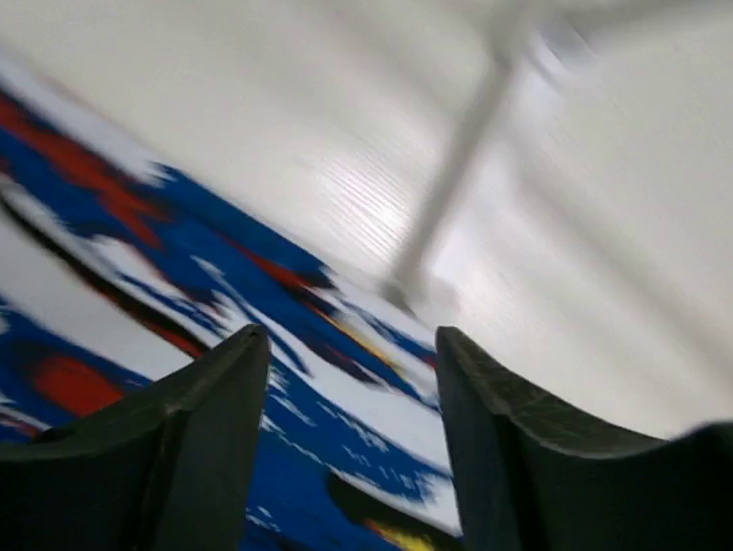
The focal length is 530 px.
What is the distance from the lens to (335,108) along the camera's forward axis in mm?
292

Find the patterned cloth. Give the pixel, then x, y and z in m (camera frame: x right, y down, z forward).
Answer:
[96, 311], at (-0.136, 0.018, 0.265)

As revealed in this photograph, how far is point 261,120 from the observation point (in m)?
0.279

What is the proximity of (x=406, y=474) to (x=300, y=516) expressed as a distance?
70 mm

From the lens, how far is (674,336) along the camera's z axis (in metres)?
0.400

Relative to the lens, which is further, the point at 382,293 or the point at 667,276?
the point at 667,276

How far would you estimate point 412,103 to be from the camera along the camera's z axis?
0.306 meters

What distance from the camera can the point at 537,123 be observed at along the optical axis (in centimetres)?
31.2

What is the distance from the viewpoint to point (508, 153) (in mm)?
302

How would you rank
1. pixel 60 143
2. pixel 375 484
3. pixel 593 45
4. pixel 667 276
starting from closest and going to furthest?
pixel 60 143 < pixel 593 45 < pixel 375 484 < pixel 667 276

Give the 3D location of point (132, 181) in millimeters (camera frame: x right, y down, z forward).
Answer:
(-116, -47, 263)

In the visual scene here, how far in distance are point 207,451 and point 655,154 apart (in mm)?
390

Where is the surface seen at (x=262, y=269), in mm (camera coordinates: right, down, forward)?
(-57, -3, 289)

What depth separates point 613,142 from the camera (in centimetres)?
35.9

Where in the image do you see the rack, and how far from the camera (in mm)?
(456, 189), 305 mm

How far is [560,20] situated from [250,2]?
0.169m

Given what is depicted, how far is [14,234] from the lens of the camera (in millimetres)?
250

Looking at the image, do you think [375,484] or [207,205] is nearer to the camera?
[207,205]

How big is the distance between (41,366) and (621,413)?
38.0 centimetres
